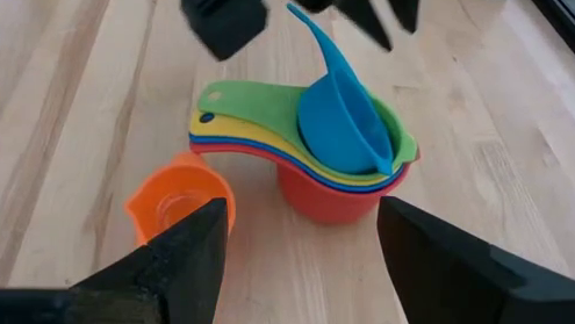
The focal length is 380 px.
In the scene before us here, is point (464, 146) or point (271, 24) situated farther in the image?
point (271, 24)

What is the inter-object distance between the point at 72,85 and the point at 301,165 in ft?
0.688

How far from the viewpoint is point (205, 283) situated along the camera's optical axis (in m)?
0.080

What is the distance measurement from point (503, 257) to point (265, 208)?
7.97 inches

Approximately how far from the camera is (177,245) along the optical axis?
0.072 meters

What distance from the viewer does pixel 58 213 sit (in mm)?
234

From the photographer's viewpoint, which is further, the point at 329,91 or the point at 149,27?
the point at 149,27

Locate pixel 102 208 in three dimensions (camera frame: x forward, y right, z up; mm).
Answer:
(242, -123, -31)

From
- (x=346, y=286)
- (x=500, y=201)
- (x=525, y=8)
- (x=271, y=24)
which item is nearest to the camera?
(x=346, y=286)

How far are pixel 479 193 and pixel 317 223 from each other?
0.461 feet

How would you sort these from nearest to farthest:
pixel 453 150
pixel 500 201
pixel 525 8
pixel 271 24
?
pixel 500 201 → pixel 453 150 → pixel 271 24 → pixel 525 8

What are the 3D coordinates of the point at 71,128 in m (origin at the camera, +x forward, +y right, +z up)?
(0.271, -0.163, 0.025)

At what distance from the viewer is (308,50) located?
375 millimetres

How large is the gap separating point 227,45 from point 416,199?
0.199 m

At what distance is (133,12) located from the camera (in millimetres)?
361

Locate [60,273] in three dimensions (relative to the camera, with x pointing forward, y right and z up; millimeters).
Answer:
(215, -134, -66)

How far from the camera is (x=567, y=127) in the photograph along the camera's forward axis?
37.9 cm

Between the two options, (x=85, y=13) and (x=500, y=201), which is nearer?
(x=500, y=201)

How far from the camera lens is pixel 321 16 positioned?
1.354ft

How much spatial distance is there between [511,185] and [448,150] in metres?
0.056

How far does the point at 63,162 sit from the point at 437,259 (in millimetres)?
260

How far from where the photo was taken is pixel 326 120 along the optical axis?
219 mm

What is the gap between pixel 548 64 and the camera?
0.439 m
